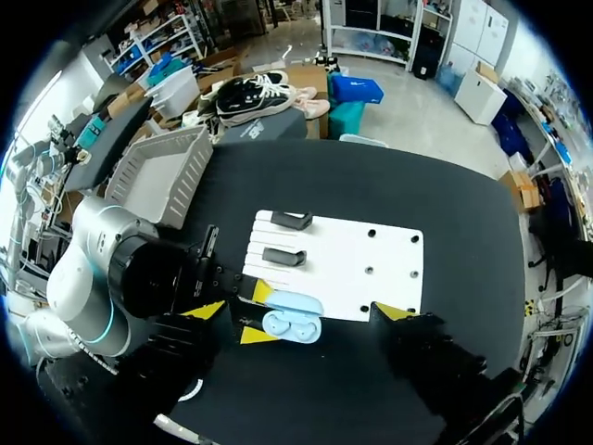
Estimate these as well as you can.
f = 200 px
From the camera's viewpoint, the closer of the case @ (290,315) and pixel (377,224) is the case @ (290,315).
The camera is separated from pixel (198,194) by 38.6 centimeters.
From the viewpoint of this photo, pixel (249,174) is 38.4 centimeters away.
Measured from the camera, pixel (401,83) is 162.1 centimeters away.
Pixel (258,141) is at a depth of 41.8 centimeters.
